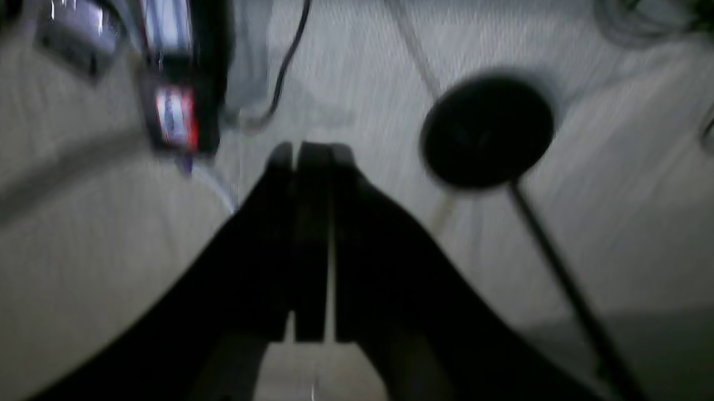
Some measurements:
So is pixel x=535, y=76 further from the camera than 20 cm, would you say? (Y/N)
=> Y
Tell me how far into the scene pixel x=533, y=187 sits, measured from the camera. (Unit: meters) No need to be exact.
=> Approx. 0.67 m
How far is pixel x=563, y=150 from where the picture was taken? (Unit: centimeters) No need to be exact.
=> Approx. 63 cm
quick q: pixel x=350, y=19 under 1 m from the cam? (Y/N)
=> Y
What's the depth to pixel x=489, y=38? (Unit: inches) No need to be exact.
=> Approx. 20 in
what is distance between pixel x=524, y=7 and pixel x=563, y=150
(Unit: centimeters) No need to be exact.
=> Approx. 21 cm
